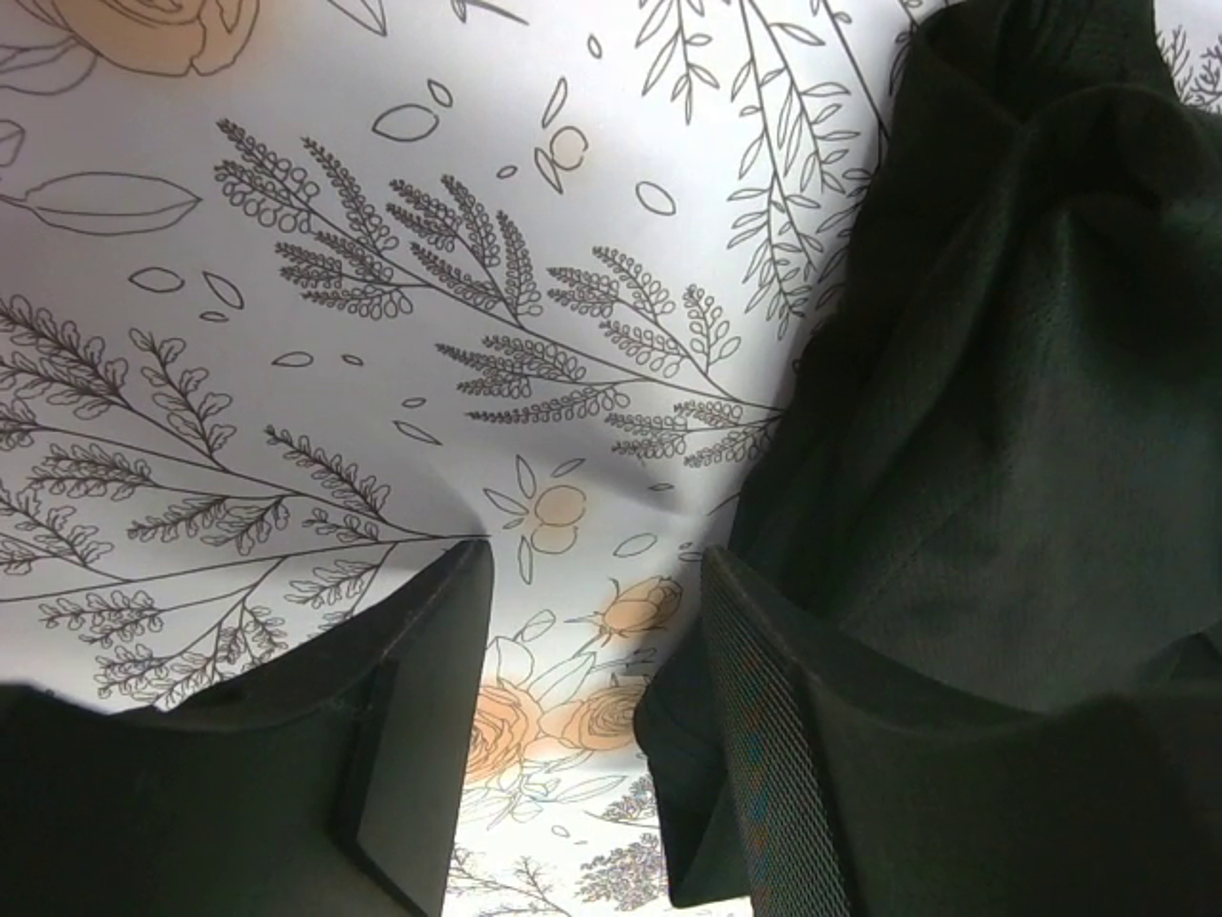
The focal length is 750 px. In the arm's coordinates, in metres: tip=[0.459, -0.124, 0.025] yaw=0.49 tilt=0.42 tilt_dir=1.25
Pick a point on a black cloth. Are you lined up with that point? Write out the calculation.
Black cloth: pixel (986, 488)
Going straight down, the gripper lands at: (578, 534)
Gap right in the picture ~ 0.057 m
Gap up in the picture ~ 0.028 m
Picture right, in the arm's axes = (cos(yaw), sin(yaw)) = (cos(0.49), sin(0.49)) = (0.882, 0.471)
Picture up, in the arm's axes = (-sin(yaw), cos(yaw)) = (-0.471, 0.882)
Move = gap right * picture right + gap up * picture up = 0.057 * (0.882, 0.471) + 0.028 * (-0.471, 0.882) = (0.037, 0.052) m
Goal = tip + move = (0.459, -0.124) + (0.037, 0.052) = (0.496, -0.072) m
Length of the move = sqrt(0.037**2 + 0.052**2) = 0.064 m
Lined up (within 0.02 m)? 0.064 >= 0.02, so no
